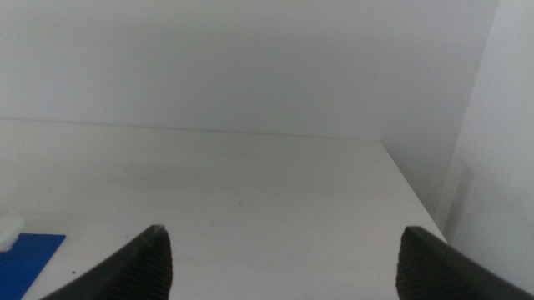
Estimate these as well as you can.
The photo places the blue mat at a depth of 34.8 cm.
